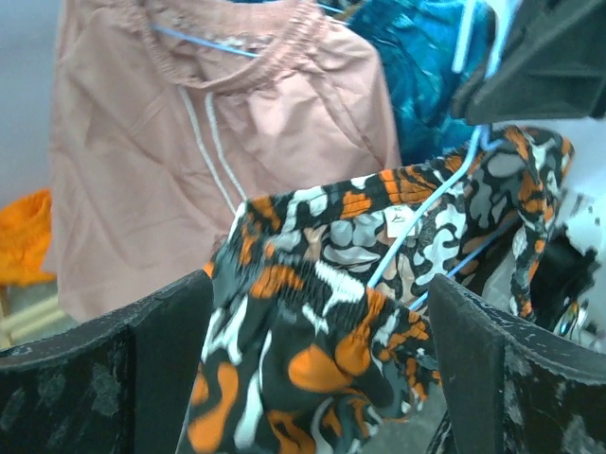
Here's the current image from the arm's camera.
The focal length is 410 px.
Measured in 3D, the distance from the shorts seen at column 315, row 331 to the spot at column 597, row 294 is 63 centimeters.
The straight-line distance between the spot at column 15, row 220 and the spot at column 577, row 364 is 79 centimeters.
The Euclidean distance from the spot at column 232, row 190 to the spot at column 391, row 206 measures 36 centimeters.
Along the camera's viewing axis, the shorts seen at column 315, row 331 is 21 centimeters out.
